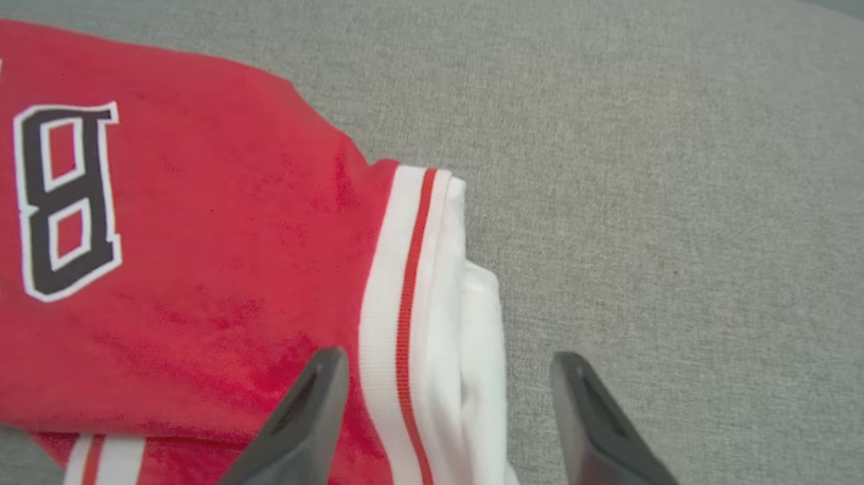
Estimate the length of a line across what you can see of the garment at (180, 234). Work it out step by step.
Physical size ≈ 13.7 cm
Endpoints: (50, 453), (275, 77)
Size in the image = sqrt((275 - 50)^2 + (453 - 77)^2) = 438 px
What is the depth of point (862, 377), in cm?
18.4
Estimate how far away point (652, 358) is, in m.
0.18
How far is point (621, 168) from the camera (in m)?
0.22
